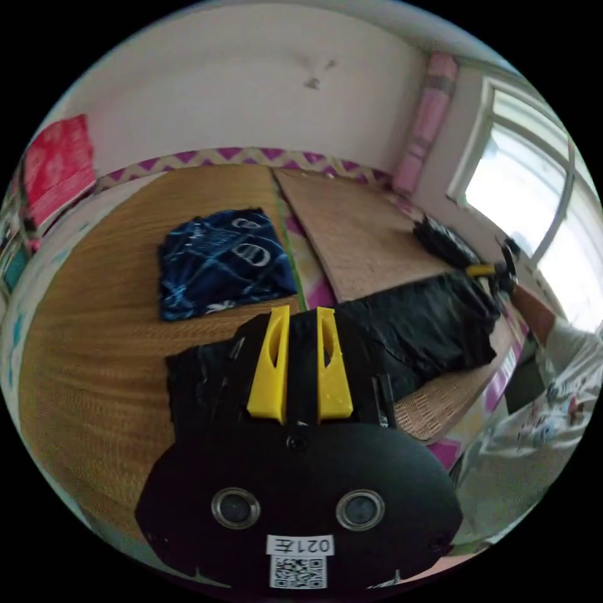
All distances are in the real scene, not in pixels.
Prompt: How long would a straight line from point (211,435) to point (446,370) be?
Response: Straight-line distance, point (211,435) to point (446,370): 46.4 centimeters.

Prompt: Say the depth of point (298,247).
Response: Point (298,247) appears at a camera distance of 52.1 centimeters.

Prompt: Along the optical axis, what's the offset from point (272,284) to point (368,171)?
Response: Seen from the camera, point (368,171) lies further off than point (272,284) by about 129.7 centimeters.

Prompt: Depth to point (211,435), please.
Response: The scene depth at point (211,435) is 4.6 centimeters.

